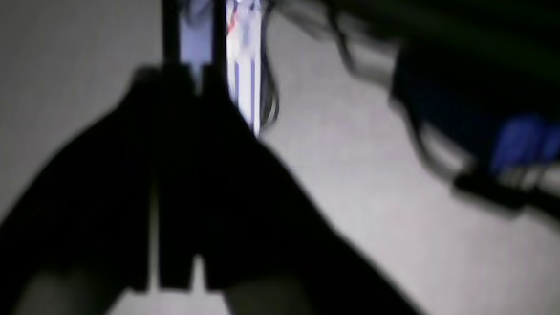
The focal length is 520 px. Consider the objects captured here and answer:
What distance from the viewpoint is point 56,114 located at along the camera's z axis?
0.92 meters

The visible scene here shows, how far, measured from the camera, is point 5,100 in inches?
34.64

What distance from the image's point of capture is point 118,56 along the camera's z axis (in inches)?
36.28

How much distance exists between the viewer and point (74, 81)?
0.91 m
